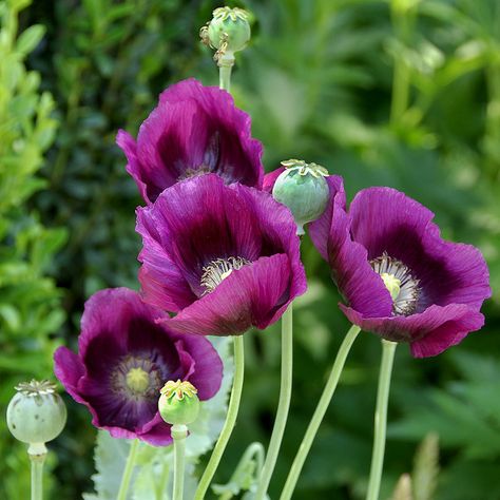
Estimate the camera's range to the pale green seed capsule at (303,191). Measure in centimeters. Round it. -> About 91 centimeters
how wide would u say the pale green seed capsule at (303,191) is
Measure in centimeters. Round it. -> About 3 centimeters
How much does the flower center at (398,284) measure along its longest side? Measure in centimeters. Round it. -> About 4 centimeters
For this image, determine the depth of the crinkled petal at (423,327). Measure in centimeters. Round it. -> About 92 centimeters
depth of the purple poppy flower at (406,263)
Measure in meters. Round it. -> About 1.00 meters
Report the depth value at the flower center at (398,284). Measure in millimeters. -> About 977 millimeters
